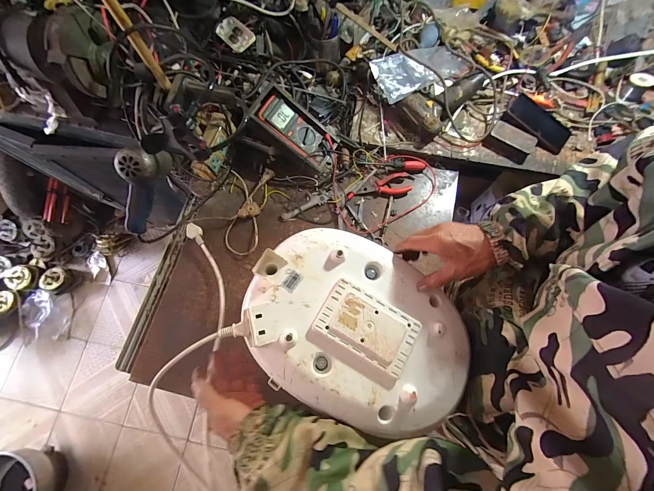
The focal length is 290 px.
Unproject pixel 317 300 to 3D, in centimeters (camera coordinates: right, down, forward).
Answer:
(-1.4, 7.8, 41.0)

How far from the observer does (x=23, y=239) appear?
1.408m

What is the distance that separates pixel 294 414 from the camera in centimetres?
38.0

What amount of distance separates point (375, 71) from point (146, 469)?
5.209 ft

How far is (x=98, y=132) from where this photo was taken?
2.352 feet

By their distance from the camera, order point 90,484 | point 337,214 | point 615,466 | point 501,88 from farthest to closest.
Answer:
point 90,484 > point 501,88 > point 337,214 > point 615,466

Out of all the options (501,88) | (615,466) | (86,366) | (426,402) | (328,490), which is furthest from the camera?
(86,366)

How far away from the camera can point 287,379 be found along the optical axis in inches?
14.92

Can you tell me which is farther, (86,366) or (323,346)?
(86,366)

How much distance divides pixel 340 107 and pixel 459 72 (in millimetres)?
306

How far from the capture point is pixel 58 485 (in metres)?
1.074

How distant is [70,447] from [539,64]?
6.735ft

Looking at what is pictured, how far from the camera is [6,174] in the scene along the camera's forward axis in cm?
117.1

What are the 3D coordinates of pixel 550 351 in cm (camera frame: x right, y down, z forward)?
(19.7, 9.3, 25.3)

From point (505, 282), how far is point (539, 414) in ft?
0.744

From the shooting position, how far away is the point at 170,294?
61.5 cm

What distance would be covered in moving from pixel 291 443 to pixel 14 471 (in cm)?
142.2

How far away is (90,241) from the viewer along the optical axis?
1.403 meters

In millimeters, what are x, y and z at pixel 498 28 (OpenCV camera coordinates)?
(456, -576, 764)

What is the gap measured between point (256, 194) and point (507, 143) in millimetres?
605

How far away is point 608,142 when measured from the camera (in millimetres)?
693

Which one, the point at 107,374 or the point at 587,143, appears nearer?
the point at 587,143

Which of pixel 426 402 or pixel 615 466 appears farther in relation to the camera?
pixel 426 402
